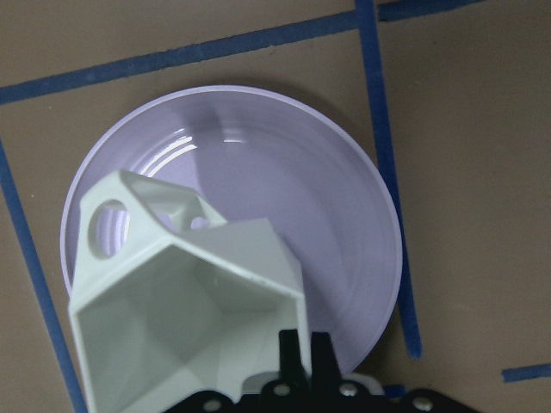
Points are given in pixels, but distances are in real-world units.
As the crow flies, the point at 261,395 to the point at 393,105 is 7.0 inches.
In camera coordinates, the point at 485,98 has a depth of 9.0 inches.
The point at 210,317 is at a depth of 8.5 inches.
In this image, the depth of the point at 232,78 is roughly 9.2 inches.
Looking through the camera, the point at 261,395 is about 4.4 inches away.
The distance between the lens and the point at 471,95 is 9.0 inches.
